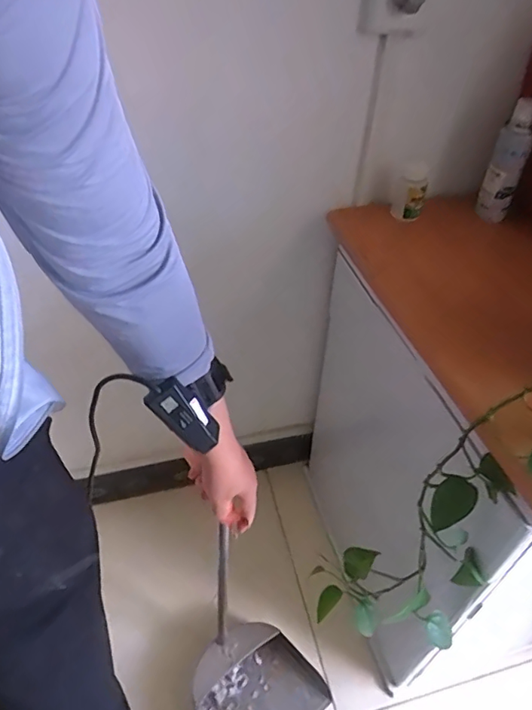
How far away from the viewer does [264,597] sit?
1.188 metres

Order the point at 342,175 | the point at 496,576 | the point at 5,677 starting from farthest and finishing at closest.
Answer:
the point at 342,175 > the point at 496,576 > the point at 5,677

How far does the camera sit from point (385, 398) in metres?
0.905

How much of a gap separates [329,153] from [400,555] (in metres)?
0.808

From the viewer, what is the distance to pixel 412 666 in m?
1.000

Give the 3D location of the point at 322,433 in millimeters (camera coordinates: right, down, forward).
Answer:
(131, 183, 1161)

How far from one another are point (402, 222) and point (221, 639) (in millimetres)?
871

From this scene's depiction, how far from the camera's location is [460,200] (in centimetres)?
84.6

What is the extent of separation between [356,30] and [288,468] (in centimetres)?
96.2

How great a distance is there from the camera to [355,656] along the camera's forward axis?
107.8 cm

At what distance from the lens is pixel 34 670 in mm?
502

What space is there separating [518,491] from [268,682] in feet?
2.595

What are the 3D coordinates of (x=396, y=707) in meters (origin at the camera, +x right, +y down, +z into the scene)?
(0.270, 0.728, 1.016)

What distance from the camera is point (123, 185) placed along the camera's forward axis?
1.012 feet

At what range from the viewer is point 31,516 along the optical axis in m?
0.435

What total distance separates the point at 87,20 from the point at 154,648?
129.2cm

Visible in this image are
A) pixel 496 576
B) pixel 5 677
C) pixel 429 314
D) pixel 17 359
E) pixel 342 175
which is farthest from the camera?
pixel 342 175

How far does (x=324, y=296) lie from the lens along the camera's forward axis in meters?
0.923

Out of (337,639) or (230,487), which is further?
(337,639)

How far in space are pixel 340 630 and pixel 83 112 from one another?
115.1 cm

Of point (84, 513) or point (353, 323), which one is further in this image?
point (353, 323)

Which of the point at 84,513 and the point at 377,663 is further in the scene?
the point at 377,663

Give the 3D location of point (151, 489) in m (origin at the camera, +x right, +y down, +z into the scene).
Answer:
(-0.307, 0.363, 1.357)
